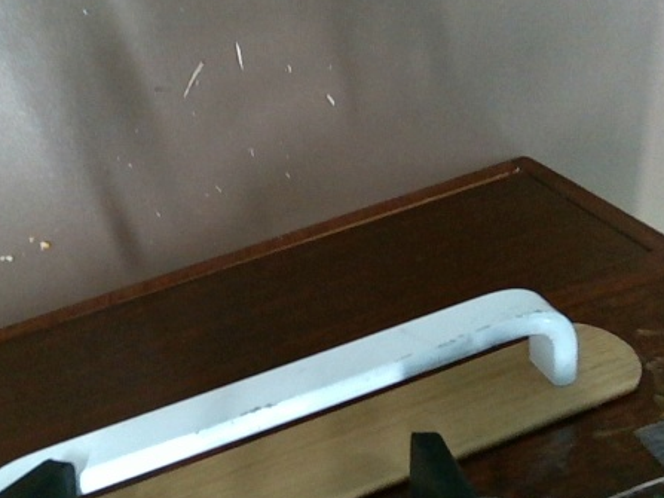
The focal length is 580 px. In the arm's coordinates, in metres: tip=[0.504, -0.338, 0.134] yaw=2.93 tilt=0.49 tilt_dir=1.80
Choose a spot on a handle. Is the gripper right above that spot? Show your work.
Handle: at (127, 449)
Where the gripper would land: (189, 224)
Offset right in the image ≈ -0.030 m
Offset up in the image ≈ 0.008 m, after correcting for the viewing angle (in raw pixels, the point is below the landing spot)
Image right, in the arm's axes = (cos(yaw), sin(yaw)) = (cos(2.93), sin(2.93)) = (-0.978, 0.210)
Image up, in the arm's axes = (-sin(yaw), cos(yaw)) = (-0.210, -0.978)
Move = offset right × image right + offset up × image up = -0.030 × (-0.978, 0.210) + 0.008 × (-0.210, -0.978) = (0.028, -0.014) m
Target = tip + move = (0.504, -0.338) + (0.028, -0.014) = (0.532, -0.352) m
Distance to move = √(0.028² + (-0.014)²) = 0.031 m
Lined up (within 0.02 m)? 0.031 ≥ 0.02, so no
